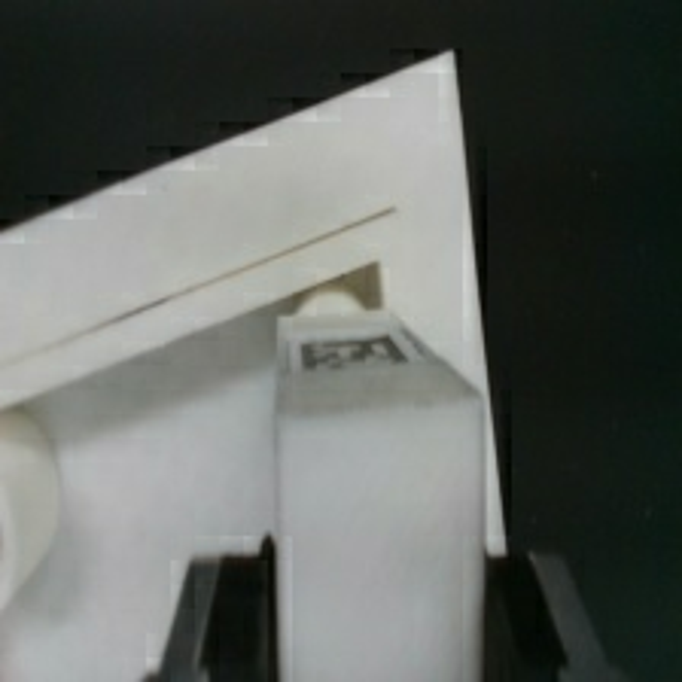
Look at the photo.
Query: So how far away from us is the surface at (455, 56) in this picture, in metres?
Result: Looks like 0.165 metres.
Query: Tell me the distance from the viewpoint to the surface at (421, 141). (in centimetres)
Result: Somewhere near 14.1 centimetres.
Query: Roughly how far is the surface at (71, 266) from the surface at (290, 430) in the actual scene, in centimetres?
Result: ~10.6 centimetres
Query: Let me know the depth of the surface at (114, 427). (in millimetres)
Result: 174 millimetres or so.
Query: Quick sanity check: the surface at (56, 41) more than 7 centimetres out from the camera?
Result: Yes
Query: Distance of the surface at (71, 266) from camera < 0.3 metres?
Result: Yes
